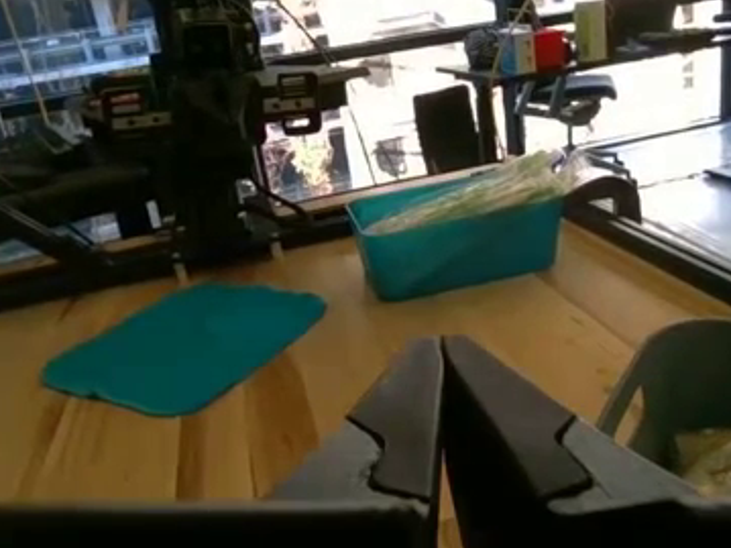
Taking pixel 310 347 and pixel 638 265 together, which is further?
pixel 638 265

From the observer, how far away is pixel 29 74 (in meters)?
3.334

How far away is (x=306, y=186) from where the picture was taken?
3.839 meters

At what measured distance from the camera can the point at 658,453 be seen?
0.984 ft

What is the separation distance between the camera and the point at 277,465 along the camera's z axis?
39.8cm

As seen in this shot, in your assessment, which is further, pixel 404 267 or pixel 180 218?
pixel 180 218

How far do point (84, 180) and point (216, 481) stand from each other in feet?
2.368

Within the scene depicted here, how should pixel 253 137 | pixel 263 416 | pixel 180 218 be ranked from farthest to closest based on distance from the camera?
pixel 180 218 → pixel 253 137 → pixel 263 416

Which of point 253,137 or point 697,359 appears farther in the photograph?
point 253,137

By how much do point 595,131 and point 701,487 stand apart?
13.122ft

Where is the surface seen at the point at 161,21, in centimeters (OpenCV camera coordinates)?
(-18.3, -22.8, 59.0)

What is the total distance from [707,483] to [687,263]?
315 mm

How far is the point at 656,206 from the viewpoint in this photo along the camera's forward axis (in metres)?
3.180

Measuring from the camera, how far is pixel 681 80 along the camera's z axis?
12.945ft

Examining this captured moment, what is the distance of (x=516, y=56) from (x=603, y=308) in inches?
81.27

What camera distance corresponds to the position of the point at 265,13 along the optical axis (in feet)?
11.398

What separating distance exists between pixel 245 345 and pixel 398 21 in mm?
3346

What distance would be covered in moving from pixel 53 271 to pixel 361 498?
2.524 ft

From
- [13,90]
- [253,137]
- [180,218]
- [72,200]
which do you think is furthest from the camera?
[13,90]

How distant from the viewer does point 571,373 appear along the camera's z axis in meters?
0.438

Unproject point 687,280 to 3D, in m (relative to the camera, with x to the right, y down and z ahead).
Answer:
(0.263, 0.005, 0.530)

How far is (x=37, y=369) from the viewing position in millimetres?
566

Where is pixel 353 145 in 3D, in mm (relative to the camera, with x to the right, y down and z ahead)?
(-67, -742, 3794)
